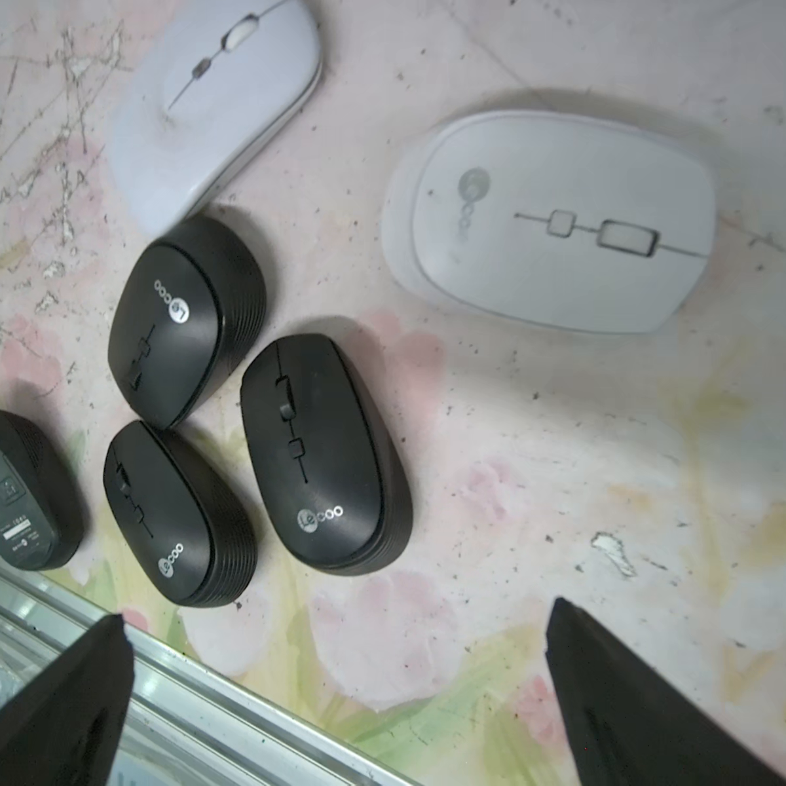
Zoomed in at the top of this image and scrolling down, which of the black mouse at pixel (331, 479) or the white mouse at pixel (549, 217) comes into view first?

the white mouse

To grab the white mouse at pixel (549, 217), should the gripper head left or right in the camera's view?

right

When the white mouse at pixel (549, 217) is pulled away from the black mouse at pixel (331, 479), which side of the white mouse at pixel (549, 217) goes first, left or right?

right

